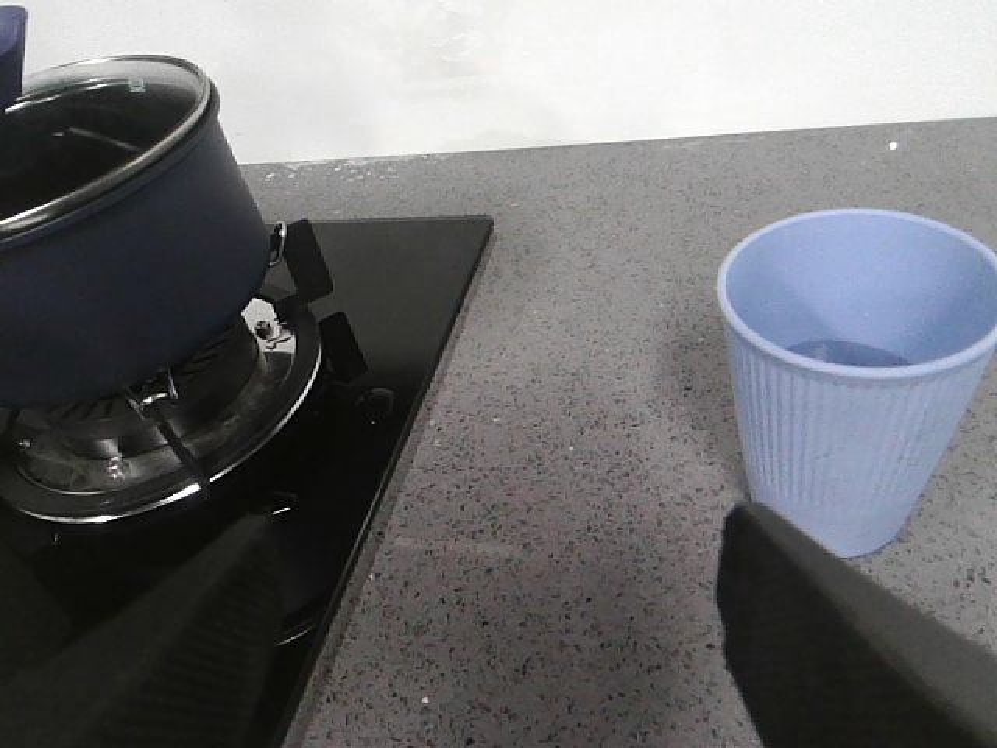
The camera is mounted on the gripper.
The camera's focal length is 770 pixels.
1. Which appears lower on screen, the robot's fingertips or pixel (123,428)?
the robot's fingertips
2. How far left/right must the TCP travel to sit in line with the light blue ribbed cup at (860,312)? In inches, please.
right: 5.0
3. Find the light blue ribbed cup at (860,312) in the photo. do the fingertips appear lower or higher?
lower
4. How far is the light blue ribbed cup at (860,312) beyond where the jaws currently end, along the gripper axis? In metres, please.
0.169
